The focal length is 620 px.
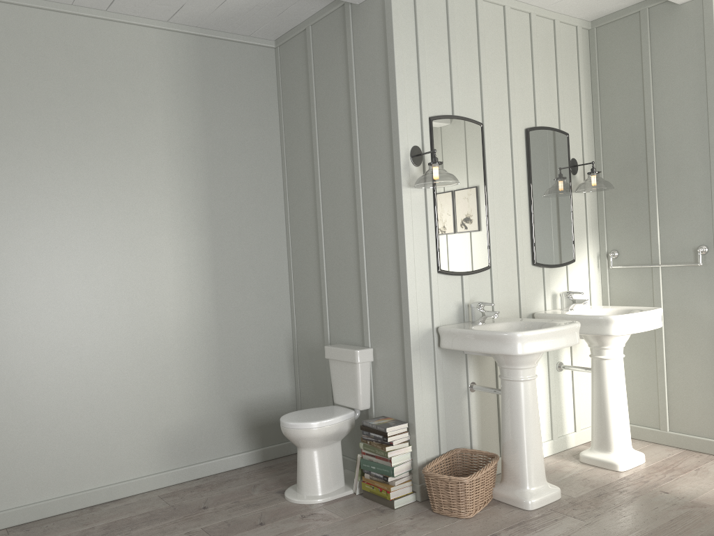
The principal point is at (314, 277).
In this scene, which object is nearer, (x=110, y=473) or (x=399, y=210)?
(x=399, y=210)

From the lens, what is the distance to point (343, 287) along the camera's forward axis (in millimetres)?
3677

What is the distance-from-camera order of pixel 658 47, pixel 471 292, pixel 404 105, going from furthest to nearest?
pixel 658 47
pixel 471 292
pixel 404 105

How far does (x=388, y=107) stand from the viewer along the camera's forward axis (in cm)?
325

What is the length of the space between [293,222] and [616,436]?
233cm

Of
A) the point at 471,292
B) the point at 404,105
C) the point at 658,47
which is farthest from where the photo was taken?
the point at 658,47

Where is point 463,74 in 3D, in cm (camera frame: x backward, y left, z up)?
(-346, -84, 114)

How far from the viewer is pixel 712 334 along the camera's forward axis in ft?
11.9

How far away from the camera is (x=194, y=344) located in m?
3.79

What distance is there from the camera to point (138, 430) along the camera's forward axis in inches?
141

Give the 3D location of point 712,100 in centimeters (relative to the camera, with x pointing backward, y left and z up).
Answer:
(-355, -230, 102)

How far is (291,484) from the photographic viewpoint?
3.58 m

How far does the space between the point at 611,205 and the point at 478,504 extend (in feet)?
7.40

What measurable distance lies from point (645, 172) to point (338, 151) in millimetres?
1973

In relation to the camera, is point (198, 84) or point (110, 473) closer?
point (110, 473)

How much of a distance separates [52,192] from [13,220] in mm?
252

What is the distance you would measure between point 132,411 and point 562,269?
279 centimetres

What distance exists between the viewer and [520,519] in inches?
116

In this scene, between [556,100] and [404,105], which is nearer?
[404,105]

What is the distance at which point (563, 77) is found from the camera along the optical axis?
3.98m

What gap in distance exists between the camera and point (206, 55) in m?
3.87

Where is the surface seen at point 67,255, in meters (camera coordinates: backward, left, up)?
(-3.39, 1.36, 0.12)

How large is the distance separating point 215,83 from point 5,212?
4.88 feet
